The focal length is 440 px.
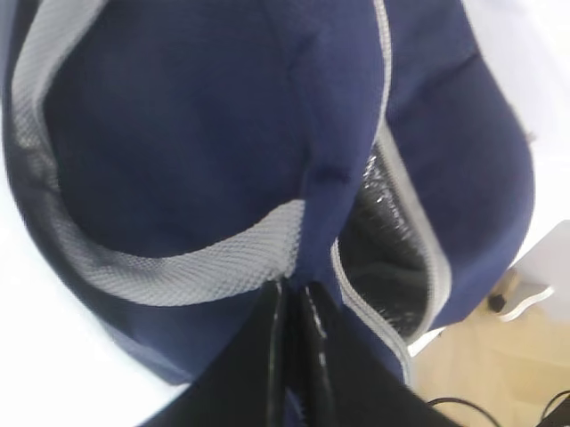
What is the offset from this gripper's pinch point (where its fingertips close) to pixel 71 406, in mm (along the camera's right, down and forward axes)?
(-125, 84, 134)

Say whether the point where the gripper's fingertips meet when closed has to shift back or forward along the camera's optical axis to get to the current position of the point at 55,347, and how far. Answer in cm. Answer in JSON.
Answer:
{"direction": "forward", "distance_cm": 13.5}

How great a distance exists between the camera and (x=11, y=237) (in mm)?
253

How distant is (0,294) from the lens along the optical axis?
0.247 meters

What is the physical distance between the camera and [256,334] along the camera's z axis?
88 mm

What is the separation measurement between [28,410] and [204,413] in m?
0.240

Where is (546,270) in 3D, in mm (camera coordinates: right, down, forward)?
(800, 221, 1352)

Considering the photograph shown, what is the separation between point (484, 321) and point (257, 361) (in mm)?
1552

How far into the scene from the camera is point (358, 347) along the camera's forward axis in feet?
0.276

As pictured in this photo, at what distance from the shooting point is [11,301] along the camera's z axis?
24.9cm

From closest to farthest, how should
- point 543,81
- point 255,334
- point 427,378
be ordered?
point 255,334
point 543,81
point 427,378

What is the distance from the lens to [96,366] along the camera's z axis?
262 millimetres

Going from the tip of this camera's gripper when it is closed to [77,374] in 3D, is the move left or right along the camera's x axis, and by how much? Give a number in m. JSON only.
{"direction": "left", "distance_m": 0.123}

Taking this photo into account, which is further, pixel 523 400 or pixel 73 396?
pixel 523 400

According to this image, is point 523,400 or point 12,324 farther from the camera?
point 523,400

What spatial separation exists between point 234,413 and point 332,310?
40 millimetres

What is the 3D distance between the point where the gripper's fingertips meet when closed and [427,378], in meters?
1.361

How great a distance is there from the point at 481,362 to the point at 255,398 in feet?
5.139

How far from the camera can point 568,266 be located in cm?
127.7

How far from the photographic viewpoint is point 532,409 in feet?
4.844

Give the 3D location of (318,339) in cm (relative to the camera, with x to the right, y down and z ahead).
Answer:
(0.7, 2.8, 8.7)

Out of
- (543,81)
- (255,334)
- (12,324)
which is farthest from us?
(543,81)

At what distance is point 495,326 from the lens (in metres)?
1.456

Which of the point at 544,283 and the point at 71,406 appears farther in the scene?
the point at 544,283

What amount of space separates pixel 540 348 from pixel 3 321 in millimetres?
1711

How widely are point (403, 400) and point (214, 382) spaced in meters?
0.030

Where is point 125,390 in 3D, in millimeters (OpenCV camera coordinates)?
(-96, 115, 266)
